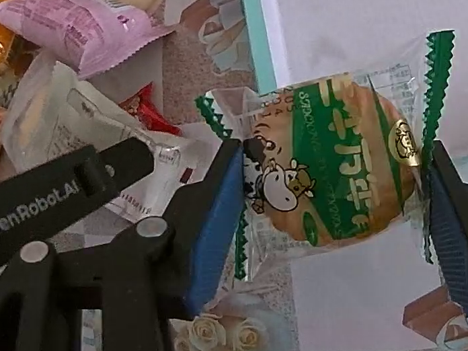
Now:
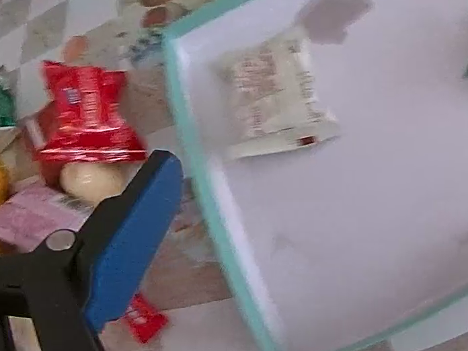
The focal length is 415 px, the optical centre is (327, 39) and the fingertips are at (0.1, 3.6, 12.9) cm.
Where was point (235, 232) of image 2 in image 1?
[272, 32]
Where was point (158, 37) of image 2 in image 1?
out of view
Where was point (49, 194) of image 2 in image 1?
out of view
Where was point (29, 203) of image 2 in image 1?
out of view
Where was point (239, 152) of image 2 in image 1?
out of view
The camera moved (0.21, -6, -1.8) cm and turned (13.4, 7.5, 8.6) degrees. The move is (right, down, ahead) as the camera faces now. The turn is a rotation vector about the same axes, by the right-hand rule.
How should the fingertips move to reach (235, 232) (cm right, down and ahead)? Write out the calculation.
Match in image 1: (272, 32)
Lens distortion: too large to triangulate
Estimated depth ≈ 21.7 cm
Right of the camera ≈ -5.3 cm
Down from the camera ≈ 11.1 cm
Offset = (right, down, depth) - fingertips = (-5.3, 11.1, 21.7) - (0.1, 3.6, 12.9) = (-5.4, 7.5, 8.8) cm
Would the fingertips close on that exact spot? no
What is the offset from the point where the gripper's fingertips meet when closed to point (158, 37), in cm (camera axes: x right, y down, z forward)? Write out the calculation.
Match in image 1: out of view, so can't triangulate
Estimated depth ≈ 31.6 cm
Right of the camera ≈ -13.7 cm
Down from the camera ≈ -0.2 cm
Offset = (right, down, depth) - fingertips = (-13.7, -0.2, 31.6) - (0.1, 3.6, 12.9) = (-13.8, -3.8, 18.7) cm
Would the fingertips close on that exact spot? no
